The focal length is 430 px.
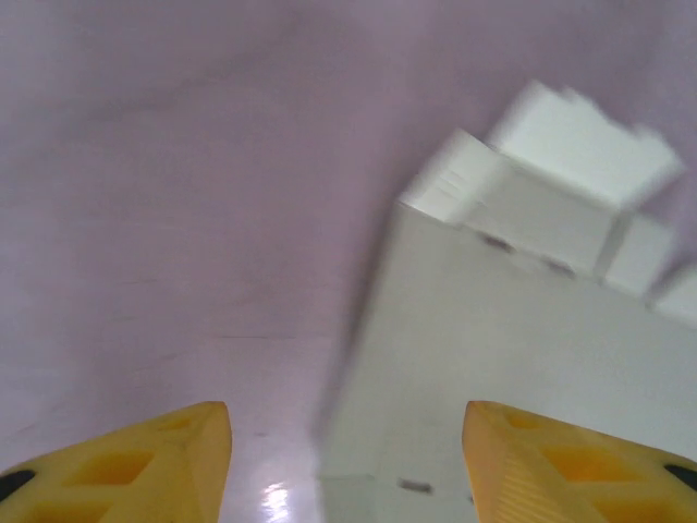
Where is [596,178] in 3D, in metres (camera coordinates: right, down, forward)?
(0.154, -0.051, 0.257)

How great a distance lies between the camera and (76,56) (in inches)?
7.95

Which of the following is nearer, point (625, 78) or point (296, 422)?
point (296, 422)

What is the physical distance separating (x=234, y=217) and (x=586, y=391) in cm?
23.3

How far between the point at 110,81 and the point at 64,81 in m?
0.020

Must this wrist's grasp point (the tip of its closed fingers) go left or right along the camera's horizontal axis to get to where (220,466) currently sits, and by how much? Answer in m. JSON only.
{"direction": "left", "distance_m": 0.026}

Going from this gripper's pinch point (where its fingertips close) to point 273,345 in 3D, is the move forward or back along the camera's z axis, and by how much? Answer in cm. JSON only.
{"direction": "forward", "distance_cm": 13.1}

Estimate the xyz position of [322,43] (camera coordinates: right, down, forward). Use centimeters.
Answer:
(-1.0, -11.6, 22.3)

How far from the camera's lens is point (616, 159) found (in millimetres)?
259

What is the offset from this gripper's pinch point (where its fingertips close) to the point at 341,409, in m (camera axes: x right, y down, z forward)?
(-0.001, 0.044, 0.139)

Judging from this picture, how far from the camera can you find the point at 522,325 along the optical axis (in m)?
0.251

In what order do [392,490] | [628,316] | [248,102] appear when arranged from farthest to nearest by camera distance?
[628,316] → [392,490] → [248,102]

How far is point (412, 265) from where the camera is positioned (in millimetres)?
237

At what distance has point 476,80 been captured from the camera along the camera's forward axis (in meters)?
0.240

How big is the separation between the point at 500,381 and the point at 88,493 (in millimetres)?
233

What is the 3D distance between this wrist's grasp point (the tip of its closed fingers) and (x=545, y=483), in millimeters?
43

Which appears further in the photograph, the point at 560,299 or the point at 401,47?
the point at 560,299

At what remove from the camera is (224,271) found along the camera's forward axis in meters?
0.218

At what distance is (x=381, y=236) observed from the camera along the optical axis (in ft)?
0.765

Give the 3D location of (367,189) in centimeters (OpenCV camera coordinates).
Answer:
(1.4, -4.0, 23.1)

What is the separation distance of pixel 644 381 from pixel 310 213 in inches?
9.25

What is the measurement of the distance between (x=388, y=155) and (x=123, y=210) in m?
0.138

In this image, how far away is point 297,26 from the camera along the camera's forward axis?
221 millimetres

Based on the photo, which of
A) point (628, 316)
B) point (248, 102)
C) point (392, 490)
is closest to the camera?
point (248, 102)

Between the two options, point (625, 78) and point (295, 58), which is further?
point (625, 78)

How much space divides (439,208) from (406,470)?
14.8 centimetres

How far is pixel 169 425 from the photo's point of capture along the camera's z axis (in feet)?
0.259
